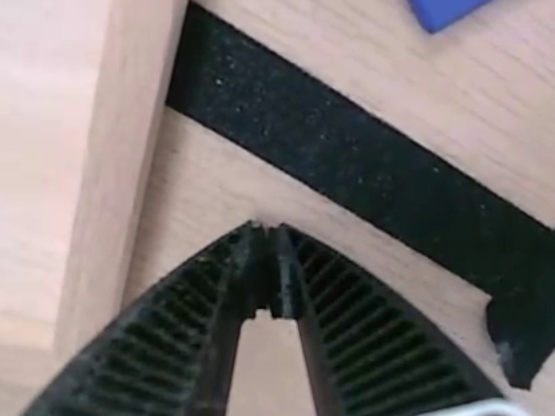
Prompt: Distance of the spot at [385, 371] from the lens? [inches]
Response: 3.5 in

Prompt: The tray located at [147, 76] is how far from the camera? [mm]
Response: 104 mm

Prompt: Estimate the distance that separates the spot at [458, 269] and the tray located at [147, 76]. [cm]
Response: 7.2 cm

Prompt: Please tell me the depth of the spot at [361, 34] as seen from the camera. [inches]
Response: 4.1 in

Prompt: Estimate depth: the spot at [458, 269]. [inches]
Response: 4.9 in

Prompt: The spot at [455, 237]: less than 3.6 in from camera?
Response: No

